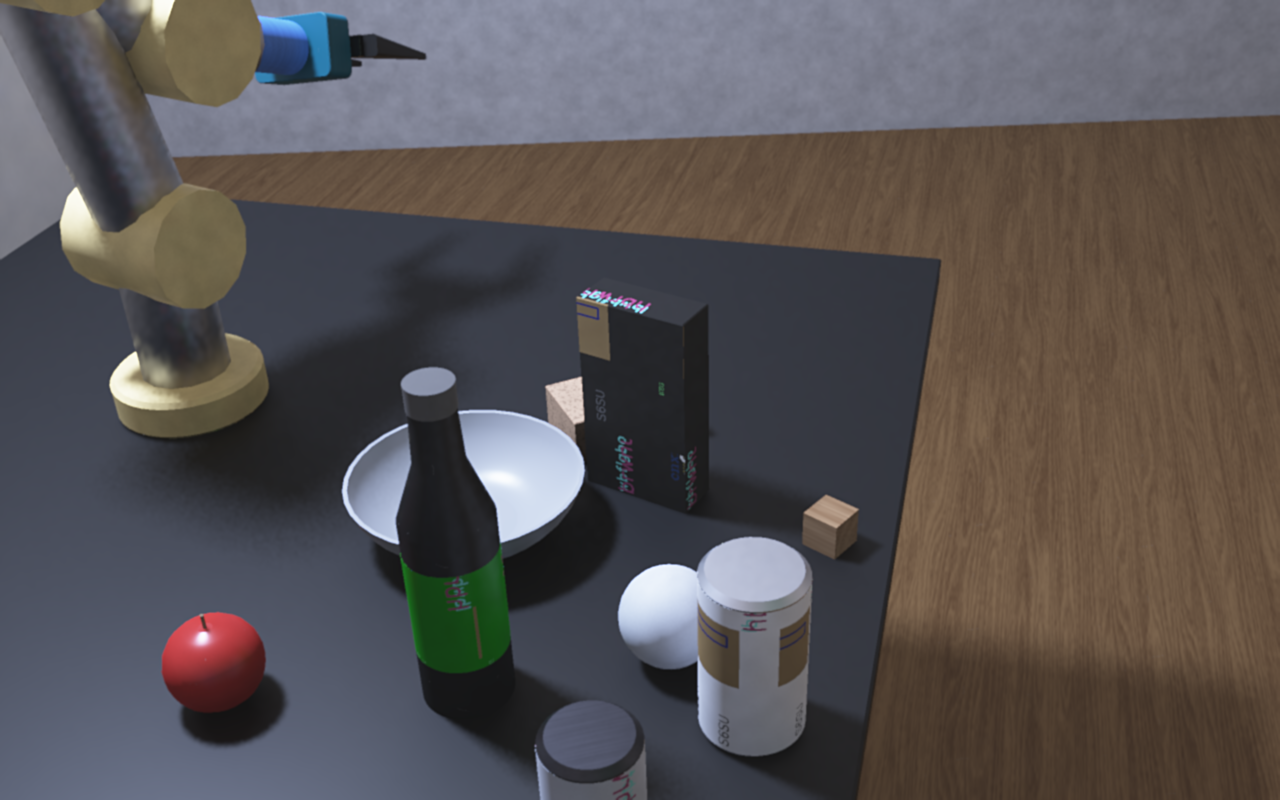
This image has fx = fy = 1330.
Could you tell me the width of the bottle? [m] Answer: 0.057
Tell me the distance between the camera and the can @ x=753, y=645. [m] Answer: 0.751
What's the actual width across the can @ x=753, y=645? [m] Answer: 0.063
